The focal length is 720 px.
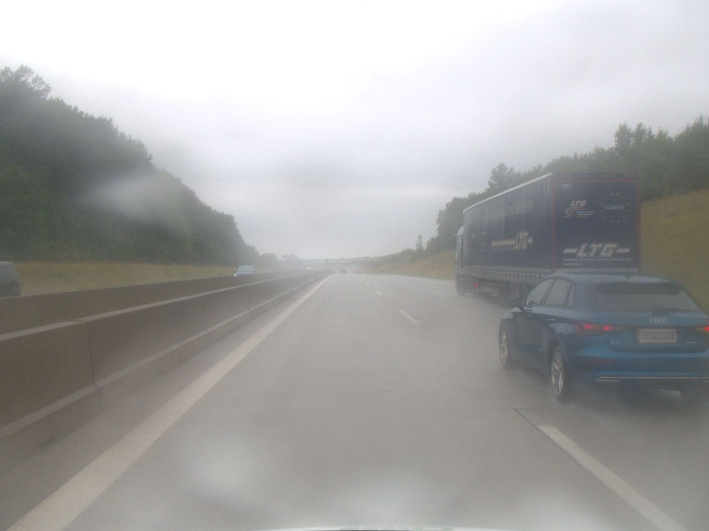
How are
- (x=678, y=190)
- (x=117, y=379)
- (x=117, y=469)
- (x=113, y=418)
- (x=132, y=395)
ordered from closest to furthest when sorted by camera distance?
(x=117, y=469) → (x=113, y=418) → (x=117, y=379) → (x=132, y=395) → (x=678, y=190)

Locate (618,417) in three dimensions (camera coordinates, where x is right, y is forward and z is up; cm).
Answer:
(232, 626, -127)

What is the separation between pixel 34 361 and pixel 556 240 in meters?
15.9

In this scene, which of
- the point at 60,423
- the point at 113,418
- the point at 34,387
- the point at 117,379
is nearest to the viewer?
the point at 34,387

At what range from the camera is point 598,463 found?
5.59 meters

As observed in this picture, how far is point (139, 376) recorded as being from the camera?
8.37m

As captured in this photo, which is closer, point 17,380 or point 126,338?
point 17,380

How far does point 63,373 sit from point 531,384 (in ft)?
18.0

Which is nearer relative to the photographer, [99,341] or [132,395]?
[99,341]

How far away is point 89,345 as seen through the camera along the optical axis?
23.1 ft

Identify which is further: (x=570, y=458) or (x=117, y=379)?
(x=117, y=379)

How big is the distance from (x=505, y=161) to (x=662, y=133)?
4200 mm

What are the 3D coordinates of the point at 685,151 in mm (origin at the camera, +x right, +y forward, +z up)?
(8811, 18993, 2894)

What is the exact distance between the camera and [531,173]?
63.9 ft

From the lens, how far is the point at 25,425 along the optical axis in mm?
5522

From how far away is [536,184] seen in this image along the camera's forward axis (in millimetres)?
19503

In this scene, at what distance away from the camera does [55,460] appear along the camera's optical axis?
5.53 metres

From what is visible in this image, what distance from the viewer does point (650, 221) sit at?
63.7 feet

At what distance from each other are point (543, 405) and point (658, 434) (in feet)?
6.37

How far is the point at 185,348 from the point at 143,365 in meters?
2.30

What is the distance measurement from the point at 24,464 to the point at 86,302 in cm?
1105

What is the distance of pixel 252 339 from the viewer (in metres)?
14.3

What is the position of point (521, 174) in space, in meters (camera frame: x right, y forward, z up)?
(4.56, 19.54, 2.39)
